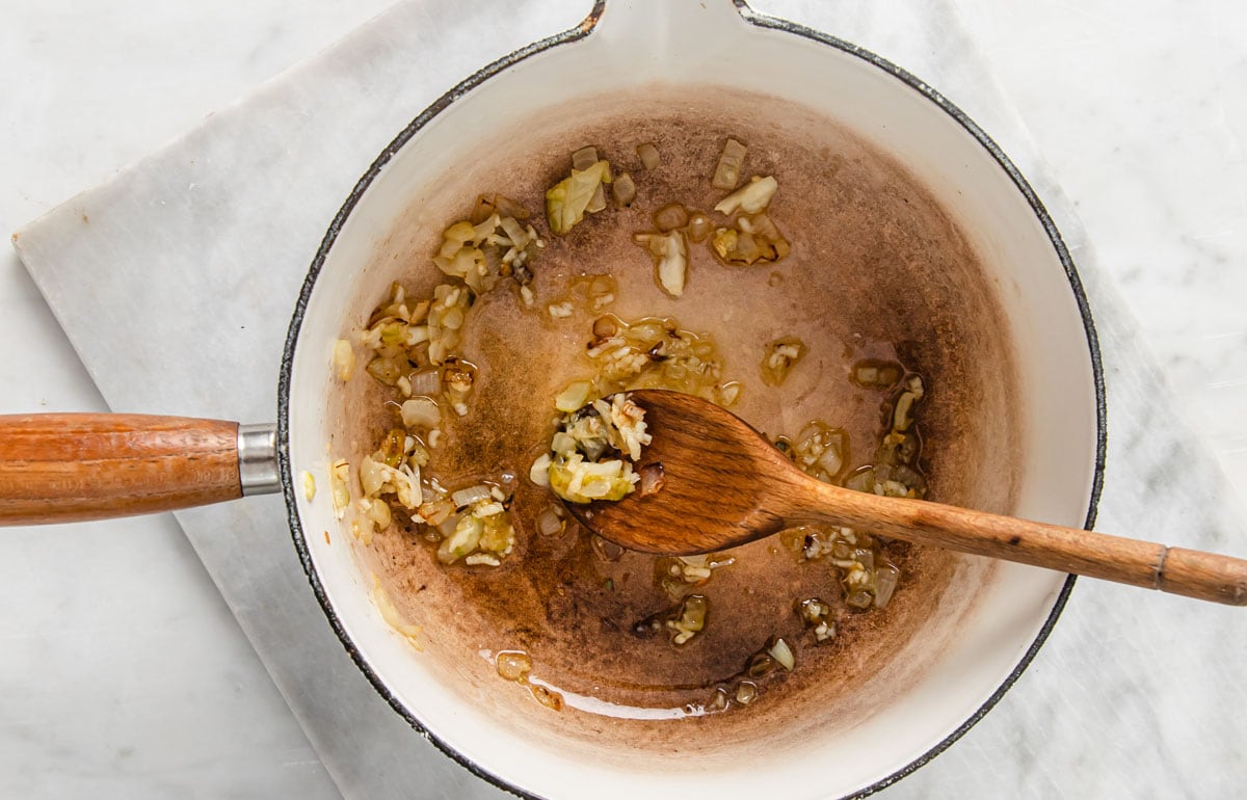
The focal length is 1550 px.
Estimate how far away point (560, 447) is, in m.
0.335
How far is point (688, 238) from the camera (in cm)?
34.8
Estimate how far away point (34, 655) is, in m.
0.353
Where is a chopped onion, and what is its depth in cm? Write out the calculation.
Pixel: (574, 195)
Edge pixels: (550, 229), (604, 161)
Size in the image = √((604 - 550)² + (229 - 161)²) = 87 px
True size ≈ 1.9 cm
Distance from the camera = focal length × true size / size in the image = 1550 × 1.9 / 87 = 33.9 cm
